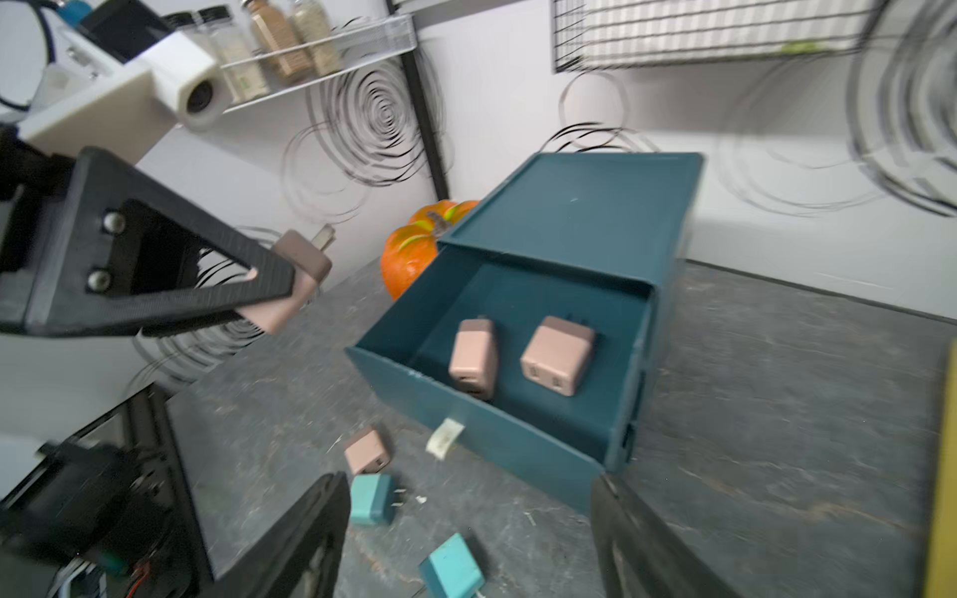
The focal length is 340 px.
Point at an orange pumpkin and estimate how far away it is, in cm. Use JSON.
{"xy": [410, 252], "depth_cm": 51.1}
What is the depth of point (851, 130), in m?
0.395
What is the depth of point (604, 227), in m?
0.270
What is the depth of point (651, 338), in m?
0.214
